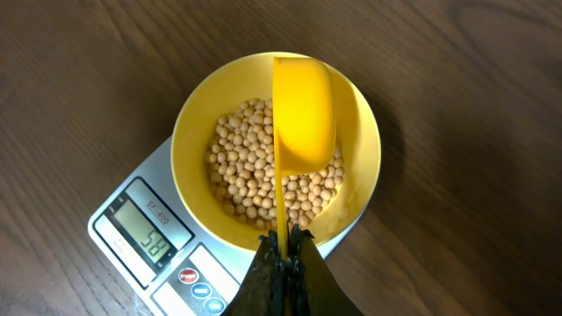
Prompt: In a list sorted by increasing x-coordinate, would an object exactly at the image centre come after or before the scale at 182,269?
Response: After

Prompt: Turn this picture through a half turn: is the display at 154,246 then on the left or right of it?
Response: Right

